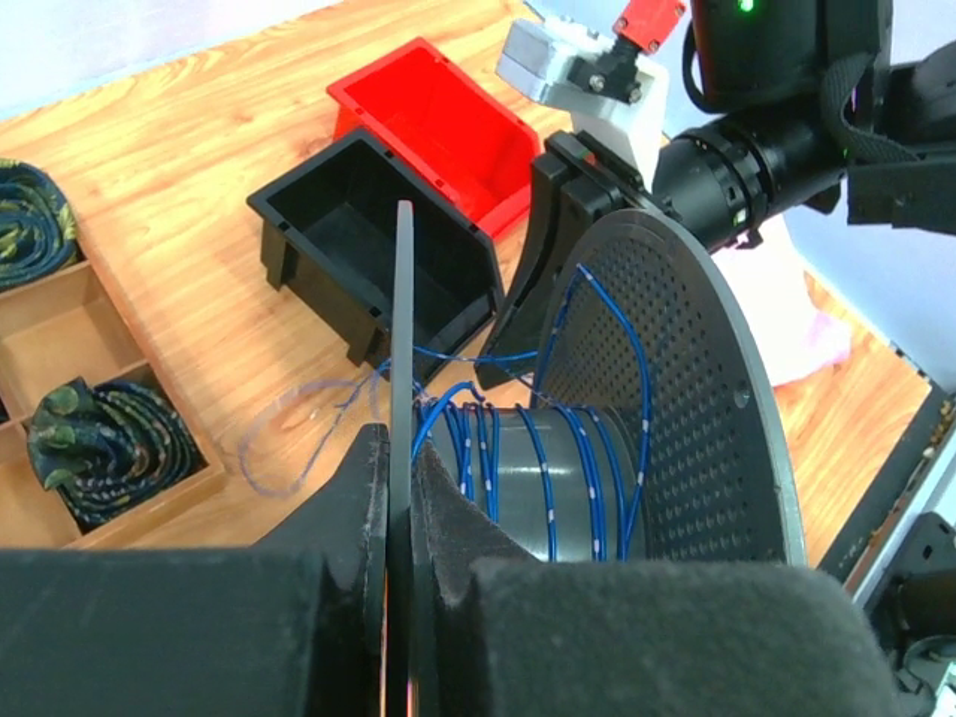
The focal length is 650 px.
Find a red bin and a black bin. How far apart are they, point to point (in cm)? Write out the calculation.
Red bin: at (459, 138), depth ≈ 60.4 cm
Black bin: at (327, 205), depth ≈ 54.4 cm
Gap in the image plane ≈ 14.0 cm
Depth gap = 60.4 − 54.4 = 6.0 cm
Straight-line distance = √(gap in the image plane² + depth gap²) = √(14.0² + 6.0²) = 15.2 cm
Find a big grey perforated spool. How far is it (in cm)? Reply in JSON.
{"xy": [719, 499], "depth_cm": 12.4}
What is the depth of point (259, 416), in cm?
46.9
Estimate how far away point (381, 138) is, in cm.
51.0
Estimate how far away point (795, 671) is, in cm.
3.1
